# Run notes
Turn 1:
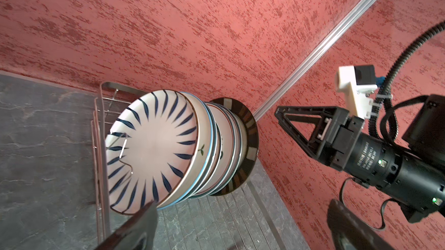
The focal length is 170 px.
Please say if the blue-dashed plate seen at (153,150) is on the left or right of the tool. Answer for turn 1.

left

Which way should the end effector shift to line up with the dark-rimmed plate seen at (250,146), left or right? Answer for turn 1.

right

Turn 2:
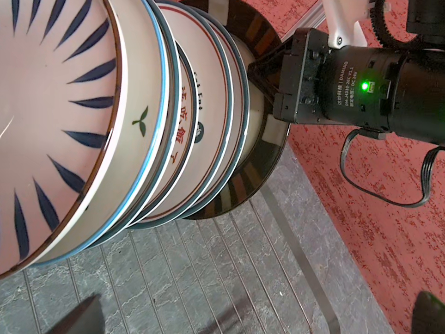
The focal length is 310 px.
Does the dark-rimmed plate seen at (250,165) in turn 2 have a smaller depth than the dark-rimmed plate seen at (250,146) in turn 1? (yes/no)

Yes.

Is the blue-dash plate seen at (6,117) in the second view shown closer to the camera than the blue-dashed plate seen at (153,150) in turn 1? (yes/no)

Yes.

